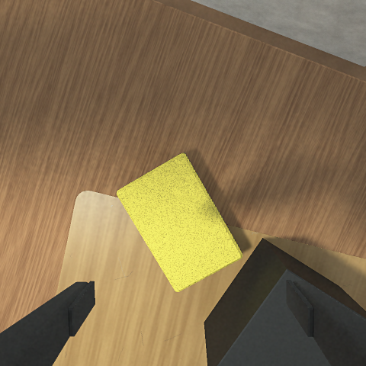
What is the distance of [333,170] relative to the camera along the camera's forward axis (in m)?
0.278

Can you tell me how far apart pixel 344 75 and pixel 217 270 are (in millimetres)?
200

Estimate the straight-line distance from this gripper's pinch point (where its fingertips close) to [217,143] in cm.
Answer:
17.0

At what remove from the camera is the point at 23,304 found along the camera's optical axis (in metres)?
0.301

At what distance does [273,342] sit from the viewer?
0.221 metres

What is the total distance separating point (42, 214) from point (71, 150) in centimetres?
6.8

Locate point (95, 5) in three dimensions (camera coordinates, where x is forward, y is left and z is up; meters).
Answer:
(0.265, 0.075, 0.153)

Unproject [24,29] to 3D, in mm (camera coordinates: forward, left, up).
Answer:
(269, 139, 135)

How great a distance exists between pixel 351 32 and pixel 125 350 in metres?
0.853

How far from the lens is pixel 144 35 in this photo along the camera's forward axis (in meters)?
0.268

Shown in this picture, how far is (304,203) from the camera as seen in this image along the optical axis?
28.3 cm

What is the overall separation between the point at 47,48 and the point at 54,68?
1.7cm

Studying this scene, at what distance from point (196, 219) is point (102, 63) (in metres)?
0.160

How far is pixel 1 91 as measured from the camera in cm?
27.6

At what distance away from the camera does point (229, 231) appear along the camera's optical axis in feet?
0.854

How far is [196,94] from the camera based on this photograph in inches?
10.74

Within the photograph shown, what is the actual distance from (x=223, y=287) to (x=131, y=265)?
0.090 meters

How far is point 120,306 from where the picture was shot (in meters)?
0.298

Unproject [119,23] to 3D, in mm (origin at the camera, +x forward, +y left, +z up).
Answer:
(267, 55, 138)
